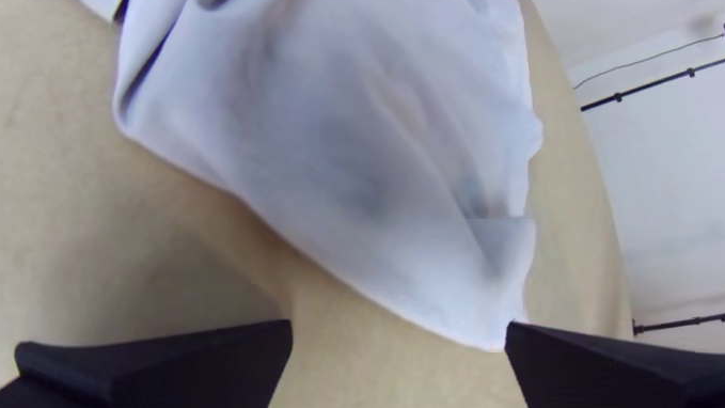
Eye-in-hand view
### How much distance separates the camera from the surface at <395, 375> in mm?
roughly 141 mm

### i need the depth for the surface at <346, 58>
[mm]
roughly 152 mm

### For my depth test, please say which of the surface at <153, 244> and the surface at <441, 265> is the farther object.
the surface at <441, 265>

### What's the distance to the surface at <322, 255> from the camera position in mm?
roughly 128 mm

